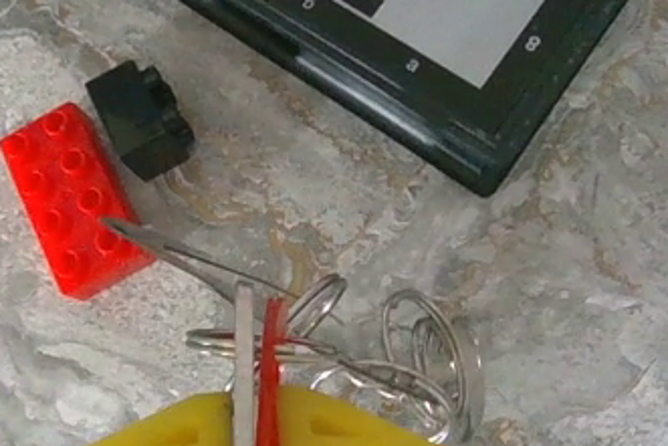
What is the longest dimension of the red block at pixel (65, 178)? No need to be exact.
6 centimeters
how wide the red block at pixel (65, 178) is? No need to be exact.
3 centimeters
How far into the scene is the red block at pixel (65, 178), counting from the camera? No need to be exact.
27 centimeters
